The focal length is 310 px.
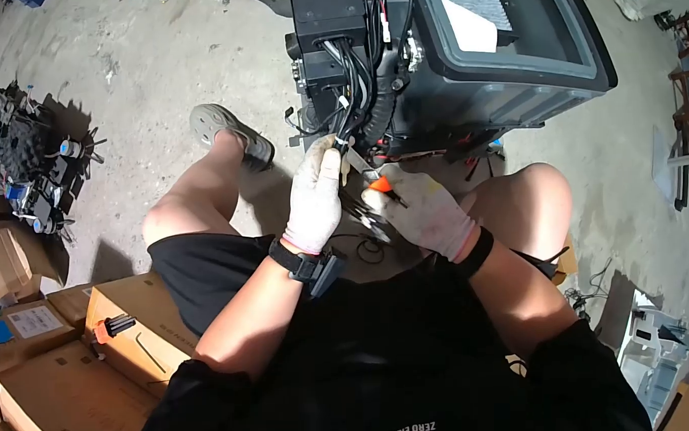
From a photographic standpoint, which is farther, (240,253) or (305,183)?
(240,253)

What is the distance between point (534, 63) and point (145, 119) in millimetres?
1107

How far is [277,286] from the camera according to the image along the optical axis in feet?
1.197

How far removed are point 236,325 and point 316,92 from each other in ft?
1.066

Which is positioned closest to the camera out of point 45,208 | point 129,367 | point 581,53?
point 581,53

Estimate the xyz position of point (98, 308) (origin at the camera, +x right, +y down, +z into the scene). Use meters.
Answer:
(-0.592, 0.224, 0.556)

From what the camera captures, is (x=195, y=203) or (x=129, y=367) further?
(x=129, y=367)

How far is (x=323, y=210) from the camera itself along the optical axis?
14.58 inches

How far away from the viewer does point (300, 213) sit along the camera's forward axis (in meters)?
0.378

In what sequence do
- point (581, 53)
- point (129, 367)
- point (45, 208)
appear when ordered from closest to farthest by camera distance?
point (581, 53)
point (129, 367)
point (45, 208)

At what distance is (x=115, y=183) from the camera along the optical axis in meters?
0.835

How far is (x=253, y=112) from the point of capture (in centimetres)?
90.1

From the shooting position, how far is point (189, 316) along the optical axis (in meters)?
0.410

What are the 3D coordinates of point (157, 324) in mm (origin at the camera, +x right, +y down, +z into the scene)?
(-428, 252, 592)

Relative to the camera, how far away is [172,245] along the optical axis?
1.327 ft

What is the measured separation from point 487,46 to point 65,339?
45.24 inches

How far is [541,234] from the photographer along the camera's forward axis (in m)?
0.394

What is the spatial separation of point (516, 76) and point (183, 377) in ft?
1.831

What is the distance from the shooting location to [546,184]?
1.314ft

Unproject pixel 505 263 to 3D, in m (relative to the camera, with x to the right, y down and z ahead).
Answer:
(0.203, 0.058, 0.350)

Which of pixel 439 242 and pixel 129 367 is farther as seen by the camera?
pixel 129 367

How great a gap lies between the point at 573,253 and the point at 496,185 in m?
0.640

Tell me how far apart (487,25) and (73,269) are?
1489 mm
